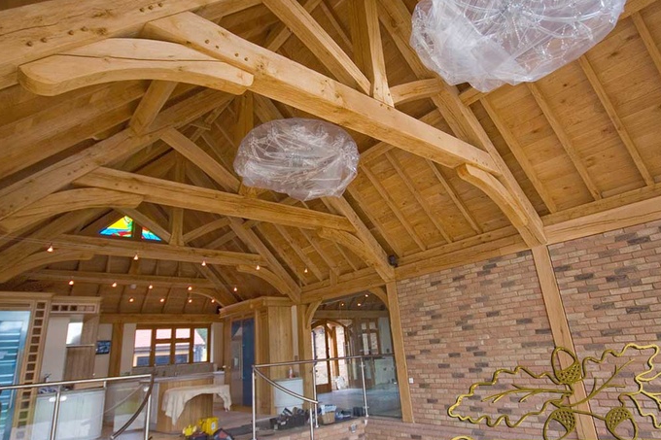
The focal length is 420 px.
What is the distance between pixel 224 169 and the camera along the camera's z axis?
21.0 feet

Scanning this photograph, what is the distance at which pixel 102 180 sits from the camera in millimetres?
5088

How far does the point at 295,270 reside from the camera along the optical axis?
9424 mm

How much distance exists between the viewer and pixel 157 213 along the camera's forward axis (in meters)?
9.66

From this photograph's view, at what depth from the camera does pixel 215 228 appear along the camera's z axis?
29.9 ft

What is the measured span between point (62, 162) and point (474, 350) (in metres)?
5.77

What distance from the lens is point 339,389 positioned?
9.26 meters

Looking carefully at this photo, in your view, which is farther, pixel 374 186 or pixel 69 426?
pixel 374 186

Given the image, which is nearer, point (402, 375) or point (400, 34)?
point (400, 34)

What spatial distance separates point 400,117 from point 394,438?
525cm

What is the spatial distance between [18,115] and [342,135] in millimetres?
2776

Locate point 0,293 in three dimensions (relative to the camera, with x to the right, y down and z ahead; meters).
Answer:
(-5.59, 1.24, 7.15)

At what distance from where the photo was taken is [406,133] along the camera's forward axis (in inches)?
149

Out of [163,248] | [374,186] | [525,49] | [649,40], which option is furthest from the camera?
[163,248]

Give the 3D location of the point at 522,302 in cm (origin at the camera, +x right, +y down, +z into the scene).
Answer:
(256, 110, 564)

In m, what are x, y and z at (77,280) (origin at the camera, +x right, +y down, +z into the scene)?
(-5.79, 1.37, 9.64)

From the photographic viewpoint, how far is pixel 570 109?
4596 mm

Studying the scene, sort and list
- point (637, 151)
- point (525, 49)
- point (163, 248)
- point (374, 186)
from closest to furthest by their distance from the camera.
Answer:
point (525, 49), point (637, 151), point (374, 186), point (163, 248)

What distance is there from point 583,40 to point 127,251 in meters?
7.80

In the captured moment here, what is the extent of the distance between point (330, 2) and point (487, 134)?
2.51 meters

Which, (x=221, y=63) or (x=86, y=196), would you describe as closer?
(x=221, y=63)

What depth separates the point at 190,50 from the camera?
8.75 feet

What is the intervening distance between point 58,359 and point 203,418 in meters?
3.45
